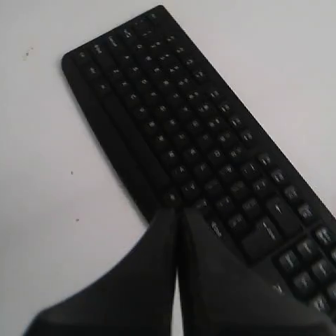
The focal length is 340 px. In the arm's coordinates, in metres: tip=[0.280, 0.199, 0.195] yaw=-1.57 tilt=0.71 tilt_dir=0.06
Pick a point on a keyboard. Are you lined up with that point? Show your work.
Keyboard: pixel (180, 118)
Spot straight below the gripper: (180, 268)
Gap right in the picture ~ -0.001 m
Gap up in the picture ~ 0.144 m
Picture right, in the arm's axes = (cos(yaw), sin(yaw)) = (cos(-1.57), sin(-1.57)) = (0.001, -1.000)
Picture up, in the arm's axes = (-sin(yaw), cos(yaw)) = (1.000, 0.001)
Move = gap right * picture right + gap up * picture up = -0.001 * (0.001, -1.000) + 0.144 * (1.000, 0.001) = (0.144, 0.001) m
New position = tip + move = (0.280, 0.199) + (0.144, 0.001) = (0.424, 0.200) m
Distance to move = sqrt(0.144**2 + 0.001**2) = 0.144 m
Lined up (within 0.02 m)? 0.144 >= 0.02, so no
